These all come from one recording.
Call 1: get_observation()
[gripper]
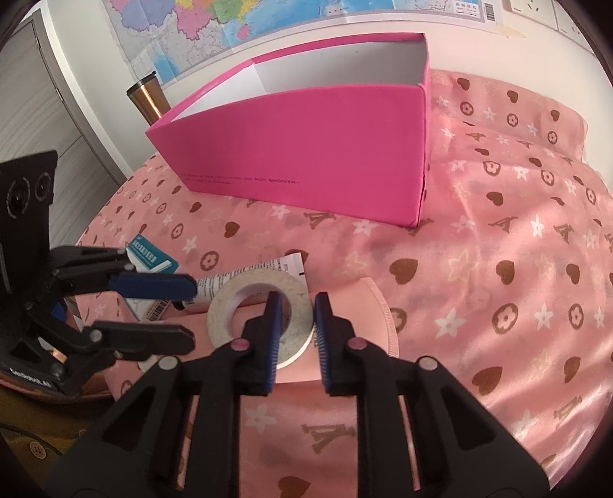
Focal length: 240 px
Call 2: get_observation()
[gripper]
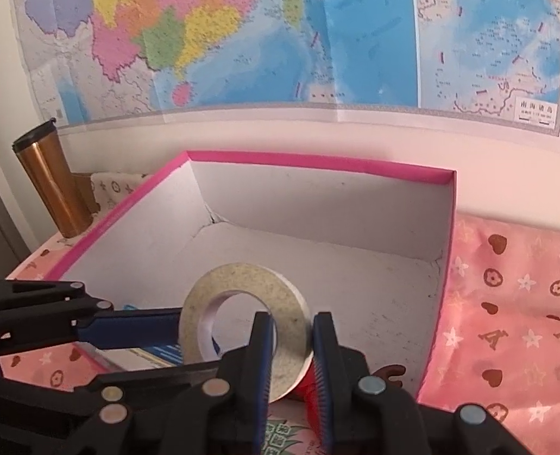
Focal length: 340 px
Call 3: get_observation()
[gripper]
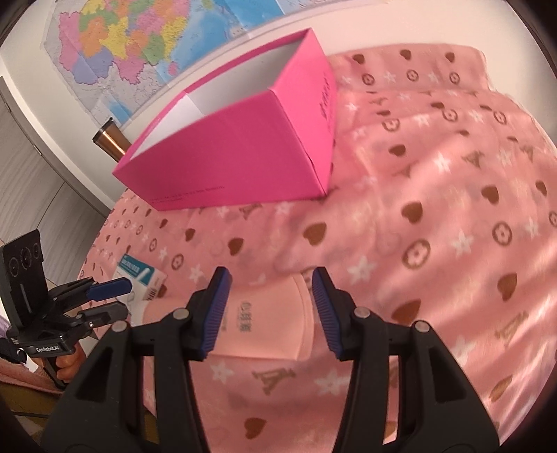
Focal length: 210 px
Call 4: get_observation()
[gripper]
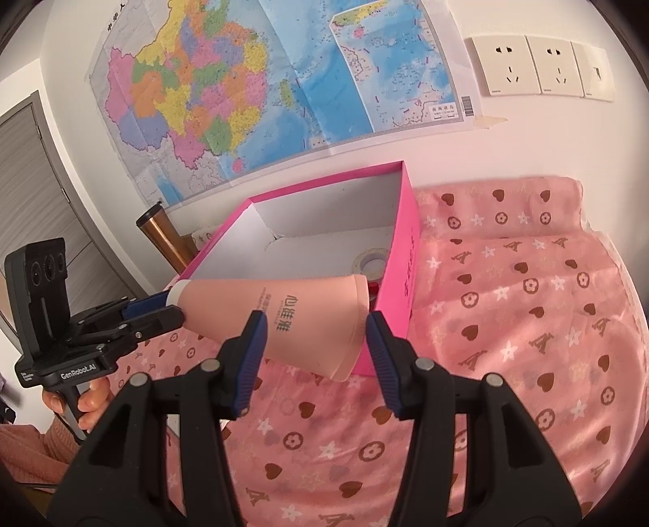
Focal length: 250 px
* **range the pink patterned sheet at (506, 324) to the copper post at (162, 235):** 666 millimeters
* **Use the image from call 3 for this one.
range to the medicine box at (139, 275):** 217 millimeters
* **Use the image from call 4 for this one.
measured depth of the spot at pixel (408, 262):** 247 millimeters
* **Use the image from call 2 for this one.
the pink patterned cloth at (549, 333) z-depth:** 214 millimeters
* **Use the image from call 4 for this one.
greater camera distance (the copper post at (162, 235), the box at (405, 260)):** the copper post
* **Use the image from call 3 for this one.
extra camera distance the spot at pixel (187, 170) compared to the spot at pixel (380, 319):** 130 millimeters
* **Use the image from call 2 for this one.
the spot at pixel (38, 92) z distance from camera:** 551 millimeters
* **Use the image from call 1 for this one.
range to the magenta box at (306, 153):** 149 millimeters
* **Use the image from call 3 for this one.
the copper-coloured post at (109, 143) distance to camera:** 436 millimeters
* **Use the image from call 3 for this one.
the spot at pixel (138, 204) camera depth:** 397 millimeters
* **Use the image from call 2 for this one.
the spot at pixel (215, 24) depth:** 299 millimeters
